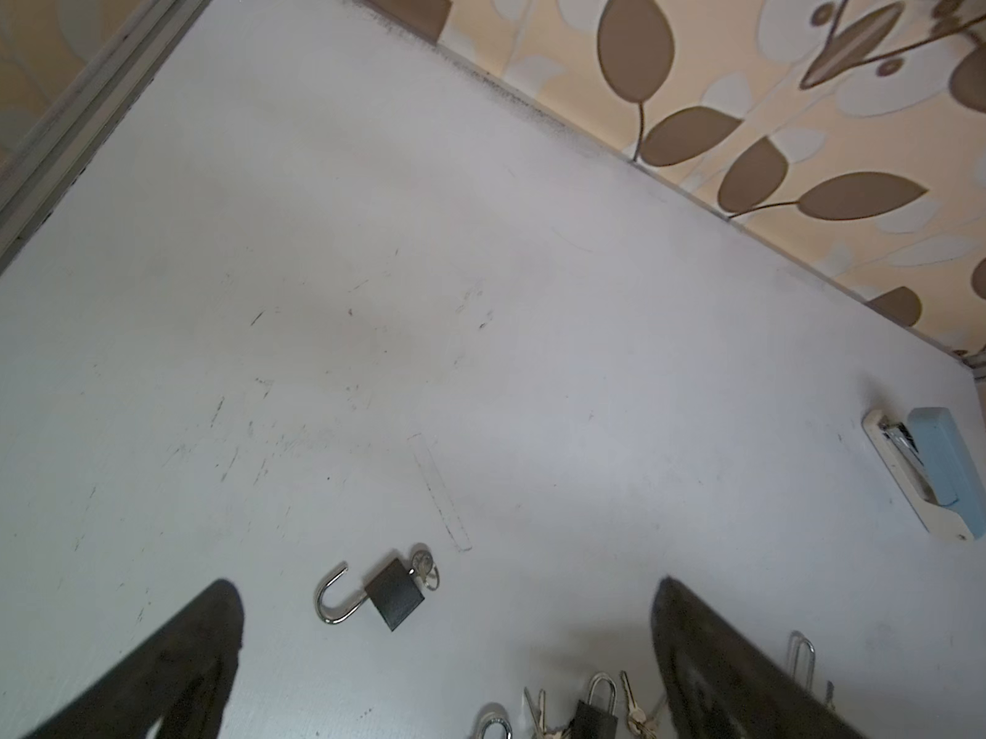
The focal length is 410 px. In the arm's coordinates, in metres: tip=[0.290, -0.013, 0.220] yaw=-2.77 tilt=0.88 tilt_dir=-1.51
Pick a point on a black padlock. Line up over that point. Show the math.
Black padlock: at (395, 593)
Where the gripper would land: (336, 560)
Gap right in the image ≈ 0.039 m
Gap up in the image ≈ -0.019 m
Image right, in the arm's axes = (cos(yaw), sin(yaw)) = (cos(-2.77), sin(-2.77)) = (-0.932, -0.363)
Image up, in the arm's axes = (-sin(yaw), cos(yaw)) = (0.363, -0.932)
Move = gap right × image right + gap up × image up = 0.039 × (-0.932, -0.363) + (-0.019) × (0.363, -0.932) = (-0.043, 0.004) m
Goal = tip + move = (0.290, -0.013) + (-0.043, 0.004) = (0.247, -0.009) m
Length of the move = √((-0.043)² + 0.004²) = 0.043 m
Lined up before moving (within 0.02 m)? 0.043 ≥ 0.02, so no
